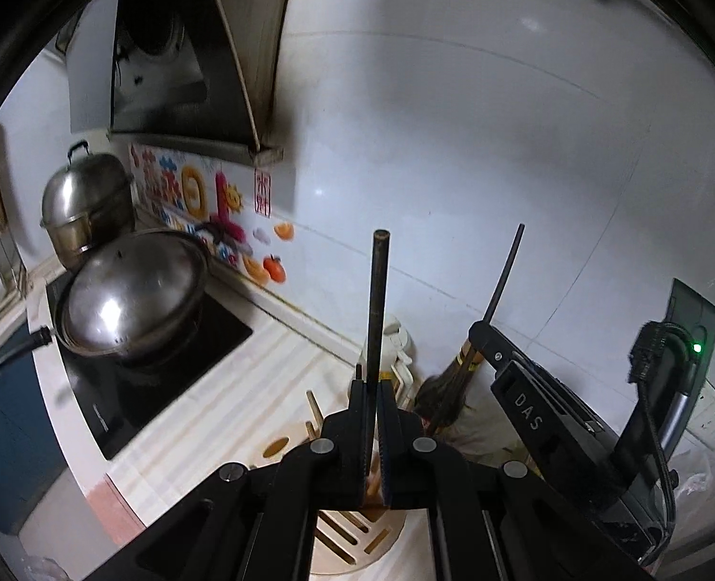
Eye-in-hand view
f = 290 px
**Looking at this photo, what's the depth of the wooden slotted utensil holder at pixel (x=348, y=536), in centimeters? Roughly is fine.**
The depth is 17 cm.

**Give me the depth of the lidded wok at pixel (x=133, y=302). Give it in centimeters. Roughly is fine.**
37 cm, roughly.

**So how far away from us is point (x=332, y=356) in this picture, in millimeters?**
Approximately 542 mm.

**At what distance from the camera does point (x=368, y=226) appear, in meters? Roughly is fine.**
It's 0.39 m away.

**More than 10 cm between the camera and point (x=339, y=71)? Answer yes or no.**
yes

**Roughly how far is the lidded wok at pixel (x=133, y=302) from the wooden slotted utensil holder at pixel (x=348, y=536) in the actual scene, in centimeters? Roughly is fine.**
Just about 44 cm.

